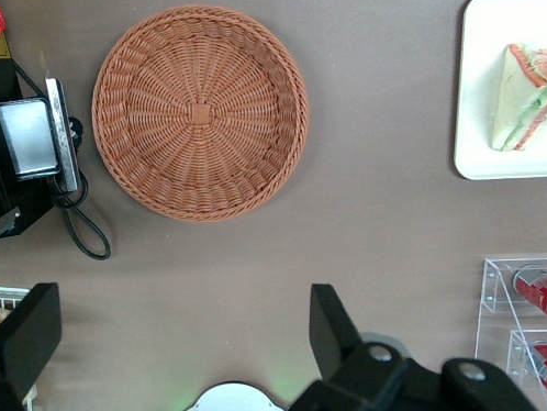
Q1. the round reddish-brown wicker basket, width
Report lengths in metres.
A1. 0.288

